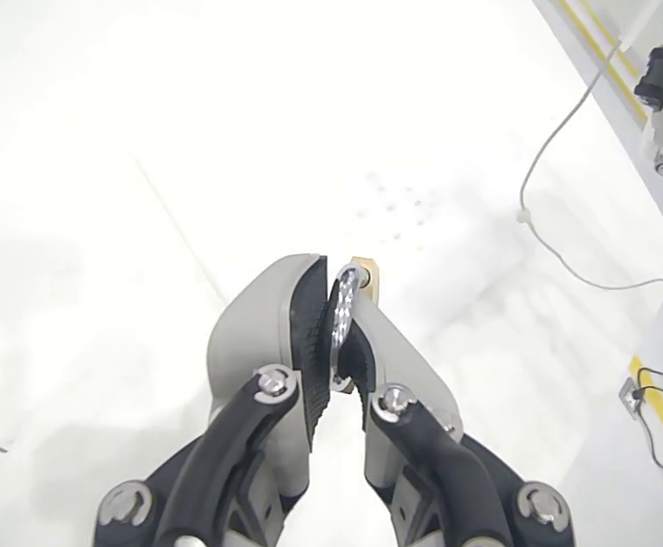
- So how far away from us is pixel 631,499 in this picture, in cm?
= 137.7
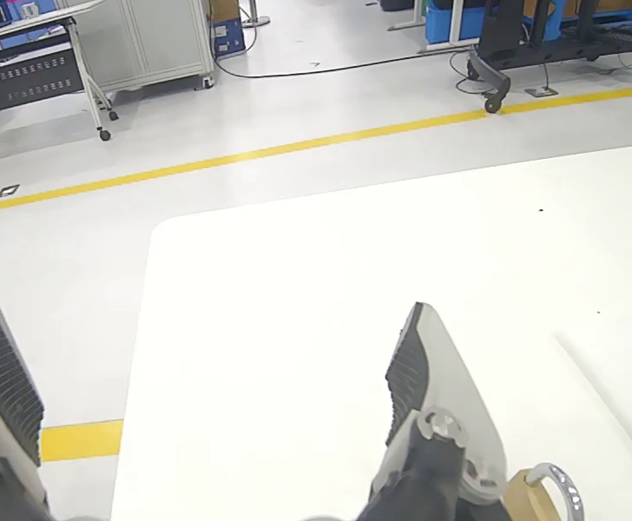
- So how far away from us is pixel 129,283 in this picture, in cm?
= 143.0
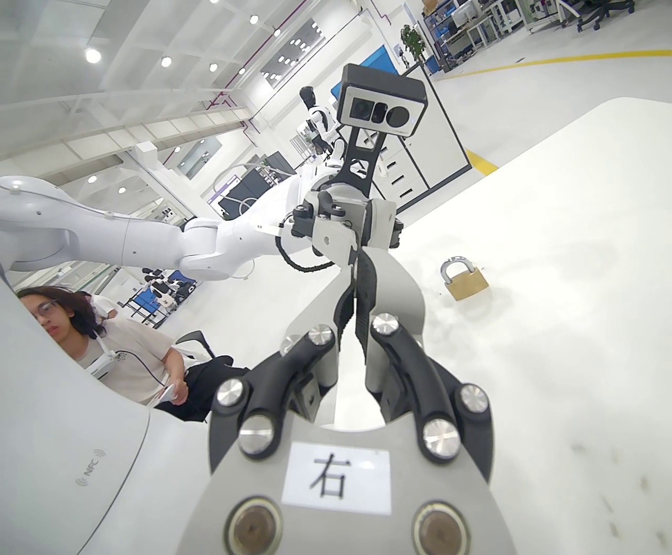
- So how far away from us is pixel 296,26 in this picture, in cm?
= 482.9
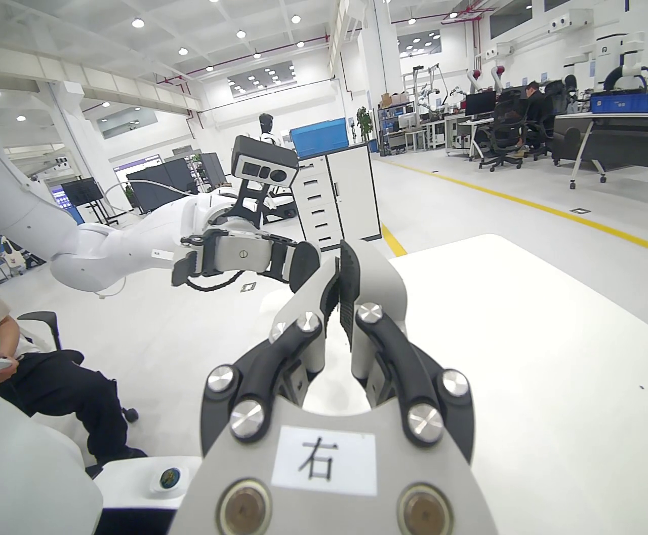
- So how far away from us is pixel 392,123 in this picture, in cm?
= 627.2
